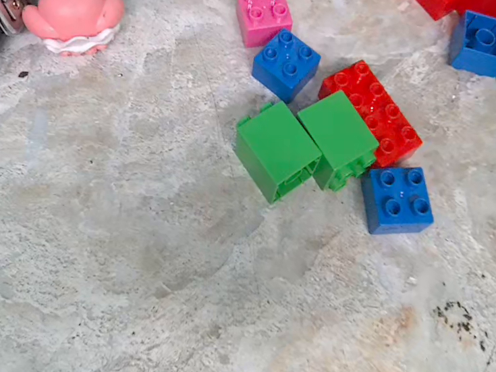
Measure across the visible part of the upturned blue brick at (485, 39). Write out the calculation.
Actual size ≈ 4.0 cm
Edges: (476, 74), (492, 18)
Size in the image = √((492 - 476)² + (74 - 18)²) = 58 px
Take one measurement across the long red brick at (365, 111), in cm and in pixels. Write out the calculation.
Actual size ≈ 6.3 cm
Edges: (337, 73), (402, 159)
Size in the image = √((402 - 337)² + (159 - 73)²) = 108 px
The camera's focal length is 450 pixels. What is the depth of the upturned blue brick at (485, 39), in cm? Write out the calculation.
Distance = focal length · actual size / size in the image = 450 · 4.0 / 58 = 31.0 cm
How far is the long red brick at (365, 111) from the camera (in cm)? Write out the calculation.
Distance = focal length · actual size / size in the image = 450 · 6.3 / 108 = 26.2 cm
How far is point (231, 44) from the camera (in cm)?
31.4
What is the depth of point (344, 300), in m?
0.25
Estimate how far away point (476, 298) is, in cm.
25.7
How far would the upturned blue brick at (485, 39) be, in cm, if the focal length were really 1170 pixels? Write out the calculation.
Distance = focal length · actual size / size in the image = 1170 · 4.0 / 58 = 80.7 cm
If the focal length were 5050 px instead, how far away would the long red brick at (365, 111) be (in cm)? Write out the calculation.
Distance = focal length · actual size / size in the image = 5050 · 6.3 / 108 = 294.6 cm
